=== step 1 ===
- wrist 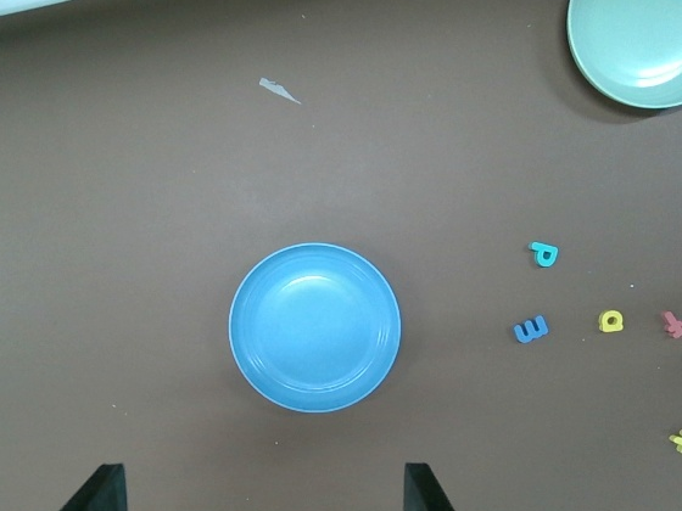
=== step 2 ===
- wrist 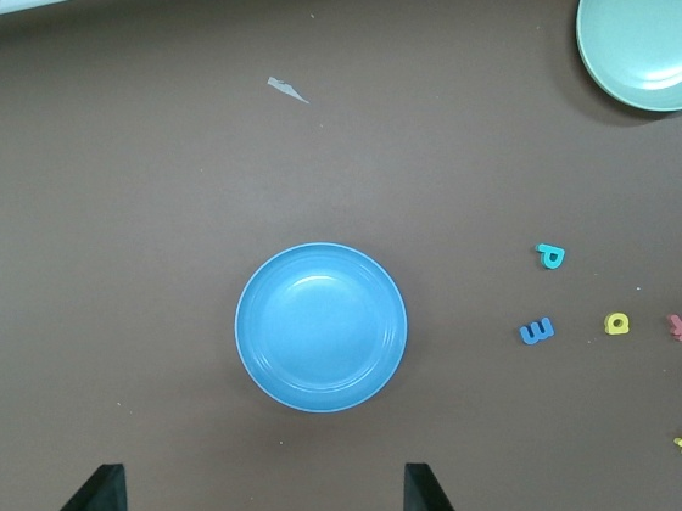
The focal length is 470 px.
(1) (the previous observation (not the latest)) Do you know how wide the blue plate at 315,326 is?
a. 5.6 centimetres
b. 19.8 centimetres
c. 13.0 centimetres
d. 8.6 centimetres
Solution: b
